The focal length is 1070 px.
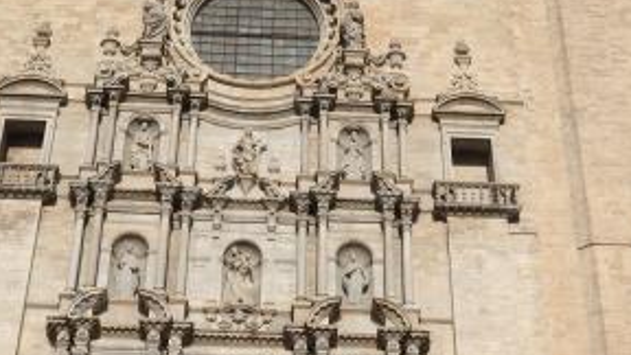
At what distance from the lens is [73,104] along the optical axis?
2266 cm

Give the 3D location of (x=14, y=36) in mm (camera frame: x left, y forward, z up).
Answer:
(6699, 23801, 3135)

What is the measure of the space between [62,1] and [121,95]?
346 centimetres

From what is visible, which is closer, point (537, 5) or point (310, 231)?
point (310, 231)

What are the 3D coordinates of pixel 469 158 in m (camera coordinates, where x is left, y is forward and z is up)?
(-3.33, 23.27, 0.39)

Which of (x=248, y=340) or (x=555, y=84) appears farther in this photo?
(x=555, y=84)

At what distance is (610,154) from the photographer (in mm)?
22616

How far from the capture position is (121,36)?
78.3 feet

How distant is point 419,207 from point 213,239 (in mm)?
4179

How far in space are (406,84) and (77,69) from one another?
7.14 m

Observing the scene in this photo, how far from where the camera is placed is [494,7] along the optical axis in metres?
25.1

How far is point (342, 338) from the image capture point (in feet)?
64.5

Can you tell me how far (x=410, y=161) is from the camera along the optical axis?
22408 mm

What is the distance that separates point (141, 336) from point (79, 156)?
4.46 metres

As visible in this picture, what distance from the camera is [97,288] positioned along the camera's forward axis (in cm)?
1982

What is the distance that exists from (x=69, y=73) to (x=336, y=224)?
6.86 meters

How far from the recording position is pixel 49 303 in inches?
779

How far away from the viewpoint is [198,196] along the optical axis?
21172 mm

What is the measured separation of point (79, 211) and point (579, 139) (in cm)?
1048

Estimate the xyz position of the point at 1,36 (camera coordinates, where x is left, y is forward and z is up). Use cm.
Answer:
(699, 2379, 313)

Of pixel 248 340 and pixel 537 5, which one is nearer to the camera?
pixel 248 340
